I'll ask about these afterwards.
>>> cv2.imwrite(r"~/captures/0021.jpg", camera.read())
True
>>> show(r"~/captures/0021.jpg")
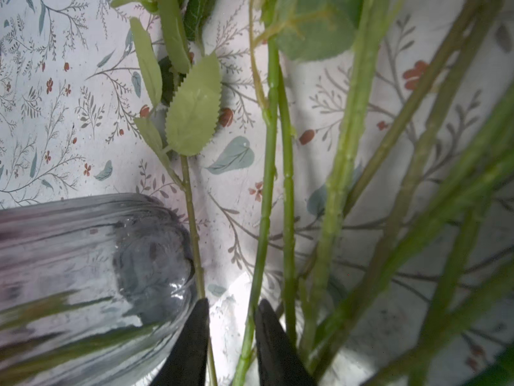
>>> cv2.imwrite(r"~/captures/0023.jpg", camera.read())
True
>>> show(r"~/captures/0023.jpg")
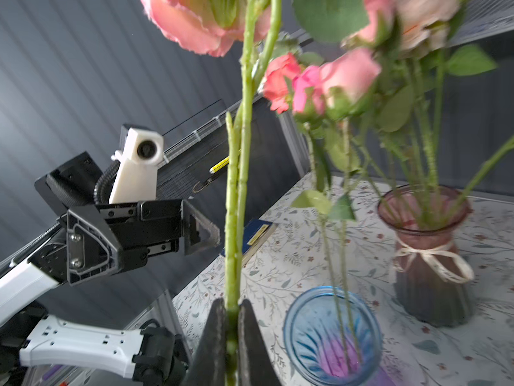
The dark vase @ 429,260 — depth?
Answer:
About 12.9 in from the camera.
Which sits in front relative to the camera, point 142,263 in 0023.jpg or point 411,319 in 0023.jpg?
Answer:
Going with point 142,263 in 0023.jpg.
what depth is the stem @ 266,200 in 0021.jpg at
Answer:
I'd estimate 4.7 in.
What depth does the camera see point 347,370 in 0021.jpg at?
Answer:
Approximately 4.3 in.
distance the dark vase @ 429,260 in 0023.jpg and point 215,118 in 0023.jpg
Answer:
Around 24.8 in, point to point.
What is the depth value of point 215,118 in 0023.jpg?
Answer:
28.1 in from the camera.
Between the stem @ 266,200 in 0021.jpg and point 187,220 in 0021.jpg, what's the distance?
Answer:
Close to 2.4 in.
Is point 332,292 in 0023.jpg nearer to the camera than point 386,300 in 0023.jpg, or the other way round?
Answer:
Point 332,292 in 0023.jpg is closer.
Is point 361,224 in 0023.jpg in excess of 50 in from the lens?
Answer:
No.
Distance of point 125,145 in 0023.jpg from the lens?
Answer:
I'd say 8.2 in.
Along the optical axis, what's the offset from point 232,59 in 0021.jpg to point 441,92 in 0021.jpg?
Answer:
Close to -1.5 in.
